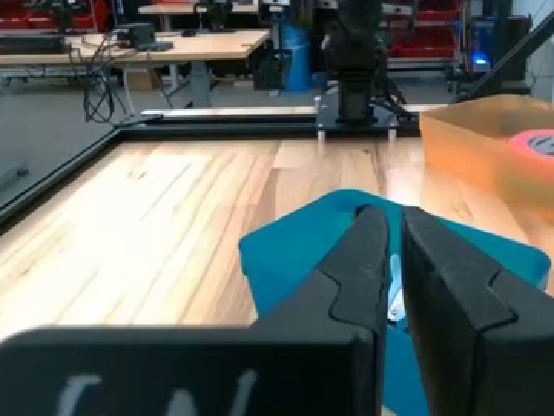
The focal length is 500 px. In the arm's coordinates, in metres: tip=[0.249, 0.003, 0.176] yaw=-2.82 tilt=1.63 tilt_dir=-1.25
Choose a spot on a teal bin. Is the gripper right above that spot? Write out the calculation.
Teal bin: pixel (287, 247)
Spot straight below the gripper: below the picture
Error right in the picture ≈ -0.059 m
Error up in the picture ≈ 0.240 m
Picture right, in the arm's axes = (cos(yaw), sin(yaw)) = (cos(-2.82), sin(-2.82)) = (-0.949, -0.316)
Picture up, in the arm's axes = (-sin(yaw), cos(yaw)) = (0.316, -0.949)
Move = error right * picture right + error up * picture up = -0.059 * (-0.949, -0.316) + 0.240 * (0.316, -0.949) = (0.132, -0.209) m
New position = tip + move = (0.249, 0.003) + (0.132, -0.209) = (0.381, -0.206) m
Distance to move = sqrt(0.132^2 + (-0.209)^2) = 0.247 m
Lined up (within 0.02 m)? 0.247 >= 0.02, so no
